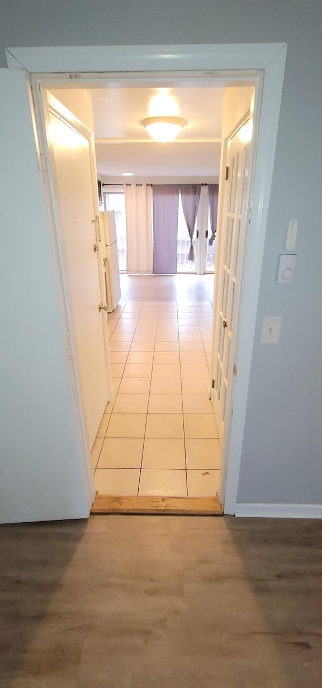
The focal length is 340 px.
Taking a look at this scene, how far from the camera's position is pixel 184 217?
765cm

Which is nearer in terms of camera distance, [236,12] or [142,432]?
[236,12]

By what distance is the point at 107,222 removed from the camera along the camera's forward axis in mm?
4524

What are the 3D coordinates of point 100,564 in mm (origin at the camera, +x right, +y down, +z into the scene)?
(-279, 1025, 1570)

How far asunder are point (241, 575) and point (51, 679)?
824 millimetres

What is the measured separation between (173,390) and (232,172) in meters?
1.77

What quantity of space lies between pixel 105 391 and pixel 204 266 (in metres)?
6.09

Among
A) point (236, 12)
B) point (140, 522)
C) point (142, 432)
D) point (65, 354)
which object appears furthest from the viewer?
point (142, 432)

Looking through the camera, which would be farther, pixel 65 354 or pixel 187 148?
pixel 187 148

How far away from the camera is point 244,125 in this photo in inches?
62.1

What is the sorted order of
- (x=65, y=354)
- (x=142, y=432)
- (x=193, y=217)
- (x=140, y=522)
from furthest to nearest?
1. (x=193, y=217)
2. (x=142, y=432)
3. (x=140, y=522)
4. (x=65, y=354)

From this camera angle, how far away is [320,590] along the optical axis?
147cm

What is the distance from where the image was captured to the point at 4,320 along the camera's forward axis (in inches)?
52.7

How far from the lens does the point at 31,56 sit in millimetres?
1060

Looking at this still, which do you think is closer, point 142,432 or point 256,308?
point 256,308

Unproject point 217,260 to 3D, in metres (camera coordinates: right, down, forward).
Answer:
(0.42, -0.63, 2.52)

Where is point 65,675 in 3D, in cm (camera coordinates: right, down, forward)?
(-34, 117, 120)

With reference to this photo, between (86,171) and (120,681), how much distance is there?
2403 mm

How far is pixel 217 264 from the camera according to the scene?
254cm

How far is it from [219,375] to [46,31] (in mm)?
2047

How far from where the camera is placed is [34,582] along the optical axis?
151 cm

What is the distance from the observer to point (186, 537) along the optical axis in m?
1.69

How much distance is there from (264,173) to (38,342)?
3.53ft
